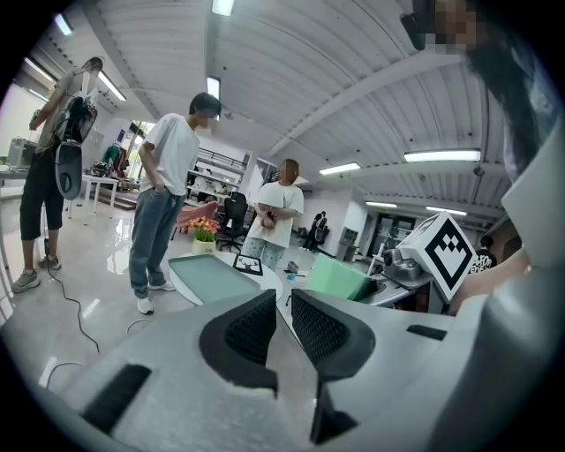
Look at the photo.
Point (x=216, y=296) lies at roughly 0.37 meters from the camera.
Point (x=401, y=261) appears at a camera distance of 0.13 meters.
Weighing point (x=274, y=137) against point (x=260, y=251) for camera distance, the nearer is point (x=260, y=251).
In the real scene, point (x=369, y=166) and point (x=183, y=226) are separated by 4.35 meters, point to point.
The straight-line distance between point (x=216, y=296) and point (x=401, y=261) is 0.47 meters.
